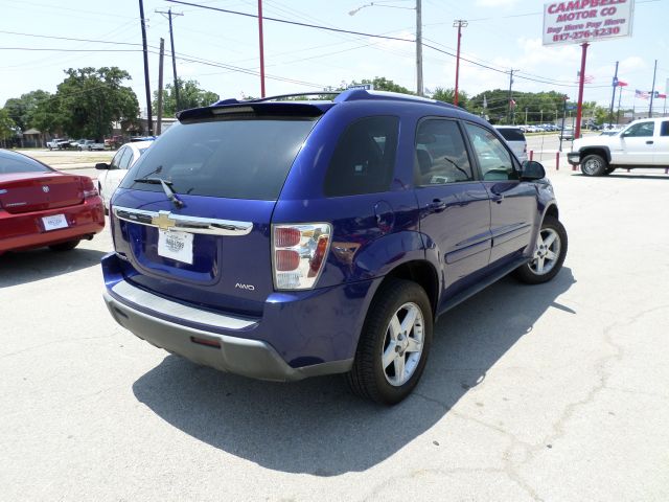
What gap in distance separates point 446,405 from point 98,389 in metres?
2.19

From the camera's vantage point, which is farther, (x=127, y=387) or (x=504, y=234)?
(x=504, y=234)

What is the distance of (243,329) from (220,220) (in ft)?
1.77

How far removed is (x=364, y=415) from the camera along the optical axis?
2895mm

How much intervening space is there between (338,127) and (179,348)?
1.43m

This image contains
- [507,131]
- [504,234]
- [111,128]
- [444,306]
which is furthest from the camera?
[111,128]

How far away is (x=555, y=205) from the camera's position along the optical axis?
17.1 feet

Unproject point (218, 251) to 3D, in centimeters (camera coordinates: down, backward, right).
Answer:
(0, -247, -57)

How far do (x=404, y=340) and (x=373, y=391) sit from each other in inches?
14.5

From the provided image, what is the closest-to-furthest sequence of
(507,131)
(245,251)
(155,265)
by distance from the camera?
(245,251) < (155,265) < (507,131)

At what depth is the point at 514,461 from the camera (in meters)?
2.48

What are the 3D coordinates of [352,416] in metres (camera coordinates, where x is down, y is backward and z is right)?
(0.95, -2.88, 0.11)

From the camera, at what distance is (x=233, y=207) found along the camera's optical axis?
243 centimetres

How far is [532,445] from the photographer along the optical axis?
2.61 m

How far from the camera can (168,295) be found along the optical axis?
9.14 ft

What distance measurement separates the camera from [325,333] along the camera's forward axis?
2445 millimetres

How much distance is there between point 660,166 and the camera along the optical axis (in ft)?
51.4

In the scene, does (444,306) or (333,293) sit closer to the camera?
(333,293)

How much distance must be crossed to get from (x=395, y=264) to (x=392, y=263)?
0.11ft

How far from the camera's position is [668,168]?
55.7 feet

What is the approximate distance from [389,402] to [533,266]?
9.67 feet

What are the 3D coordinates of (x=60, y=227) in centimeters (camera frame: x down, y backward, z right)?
(-28, -588, -322)
